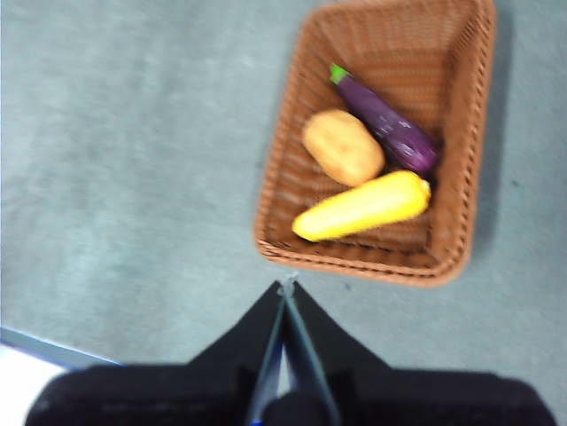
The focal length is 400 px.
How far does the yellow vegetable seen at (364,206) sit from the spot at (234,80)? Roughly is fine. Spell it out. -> Two hundred seventy-three millimetres
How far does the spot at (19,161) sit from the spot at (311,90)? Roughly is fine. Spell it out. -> Four hundred ninety-four millimetres
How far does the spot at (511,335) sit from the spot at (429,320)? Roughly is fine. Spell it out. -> Sixty-seven millimetres
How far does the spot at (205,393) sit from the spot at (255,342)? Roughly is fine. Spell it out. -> Thirty-six millimetres
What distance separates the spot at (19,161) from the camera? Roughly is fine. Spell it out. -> Six hundred thirty-three millimetres
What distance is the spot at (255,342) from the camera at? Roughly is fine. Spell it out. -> Eighty-nine millimetres
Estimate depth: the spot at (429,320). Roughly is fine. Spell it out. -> Three hundred seventy-one millimetres
